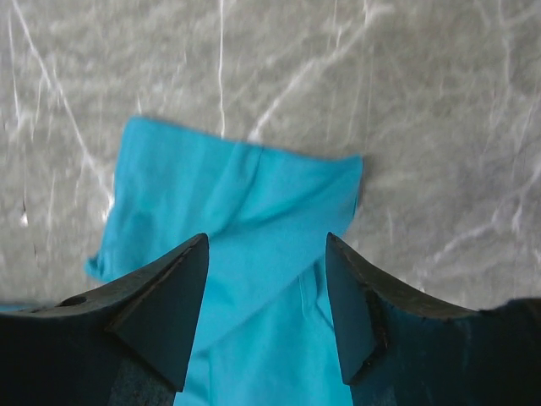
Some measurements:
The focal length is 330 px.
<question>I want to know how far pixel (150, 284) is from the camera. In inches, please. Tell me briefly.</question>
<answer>In this image, the depth of pixel (150, 284) is roughly 3.5 inches.</answer>
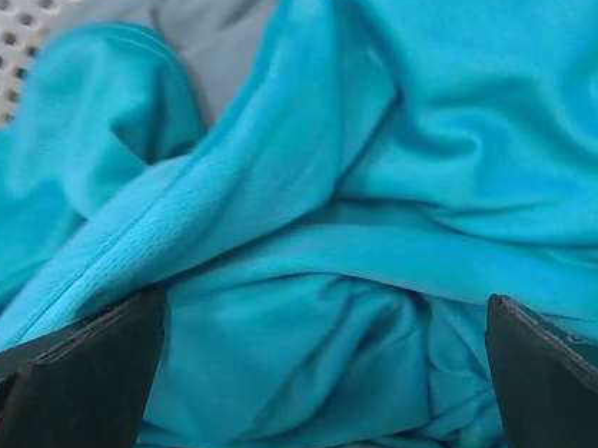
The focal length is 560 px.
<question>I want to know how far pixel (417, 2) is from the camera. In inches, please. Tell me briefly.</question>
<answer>In this image, the depth of pixel (417, 2) is roughly 6.1 inches.</answer>
